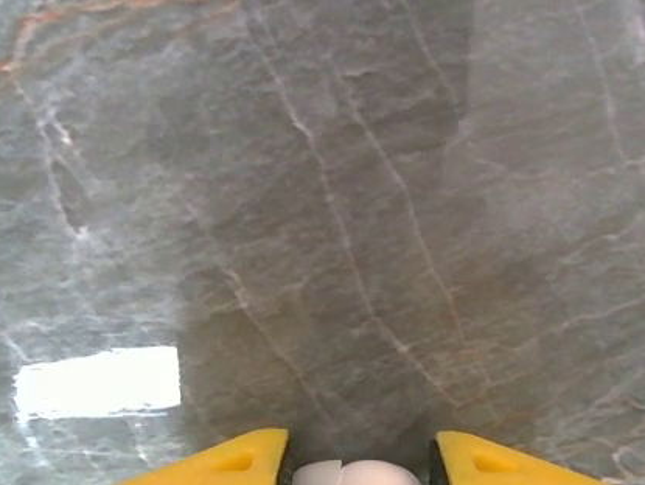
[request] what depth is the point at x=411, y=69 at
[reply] about 77 millimetres
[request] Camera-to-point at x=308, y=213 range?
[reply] about 84 millimetres
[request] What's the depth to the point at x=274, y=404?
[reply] about 93 millimetres
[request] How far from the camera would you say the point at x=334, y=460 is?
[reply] about 95 millimetres
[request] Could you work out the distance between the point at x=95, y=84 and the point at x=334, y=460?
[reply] about 64 millimetres
